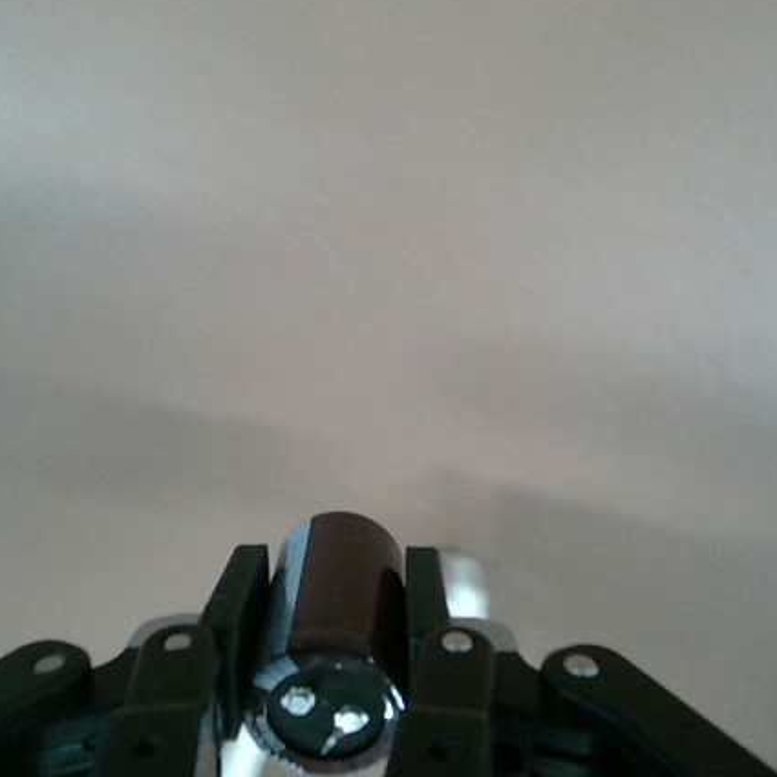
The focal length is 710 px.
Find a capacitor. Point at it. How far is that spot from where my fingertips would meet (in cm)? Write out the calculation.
Where the fingertips would meet: at (334, 614), depth ≈ 16.4 cm
Capacitor: at (326, 704), depth ≈ 11.8 cm
Ahead = object depth - fingertip depth = 11.8 - 16.4 = -4.6 cm
Right of the fingertips ≈ 0.2 cm
Down from the fingertips ≈ -0.2 cm
Distance = √(ahead² + right² + down²) = √((-4.6)² + 0.2² + (-0.2)²) = 4.6 cm
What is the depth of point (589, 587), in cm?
25.7
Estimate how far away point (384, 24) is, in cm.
23.8
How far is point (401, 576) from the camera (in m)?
0.148
